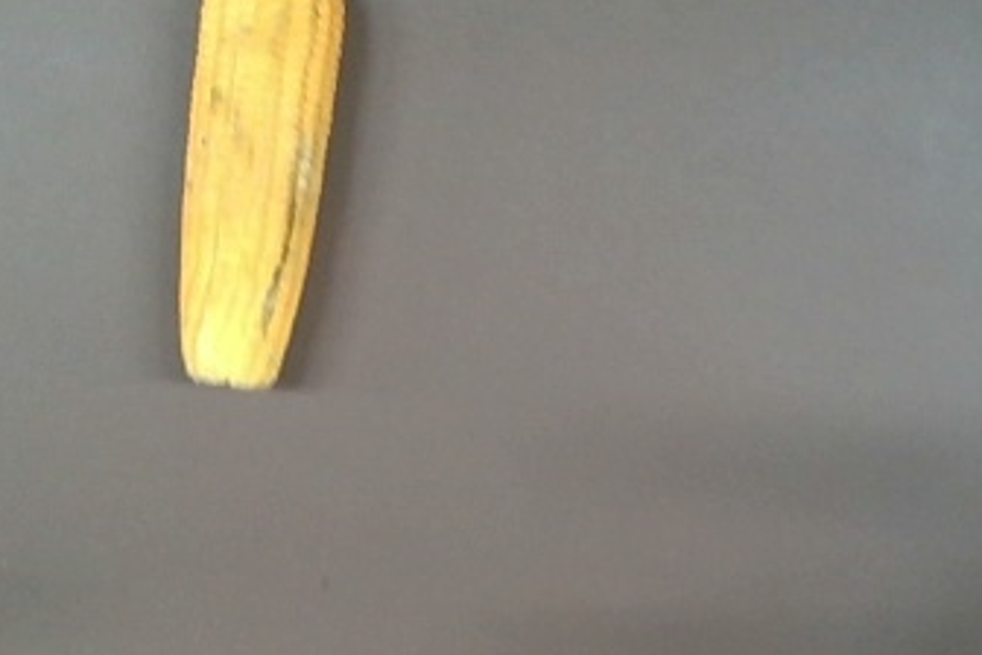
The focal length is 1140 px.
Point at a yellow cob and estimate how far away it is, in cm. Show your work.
Location: (270, 30)
Opposite edges: (189, 158), (322, 174)
Apparent span = √((322 − 189)² + (174 − 158)²) = 134 px
Actual span ≈ 4.7 cm
Distance = focal length × actual span ÷ apparent span = 1140 × 4.7 ÷ 134 = 40.0 cm
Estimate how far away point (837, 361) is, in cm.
46.3
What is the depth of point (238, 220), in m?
0.40
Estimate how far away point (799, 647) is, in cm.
49.2
